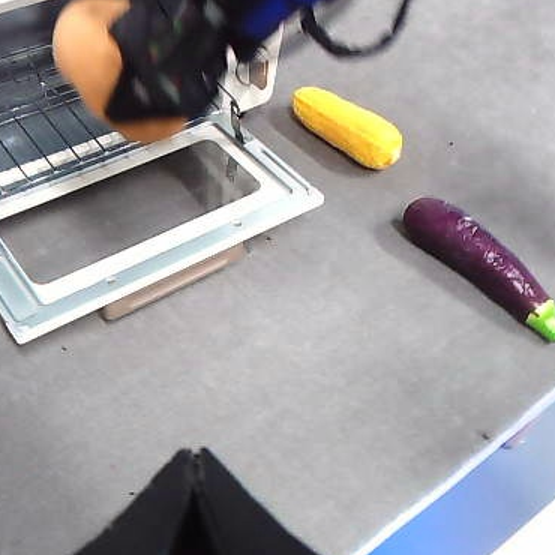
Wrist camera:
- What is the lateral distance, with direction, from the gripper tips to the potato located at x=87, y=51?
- 6.5 centimeters left
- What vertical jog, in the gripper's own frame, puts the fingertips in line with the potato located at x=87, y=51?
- 8.6 centimeters up
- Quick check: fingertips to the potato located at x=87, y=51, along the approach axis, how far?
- Approximately 34.6 centimeters
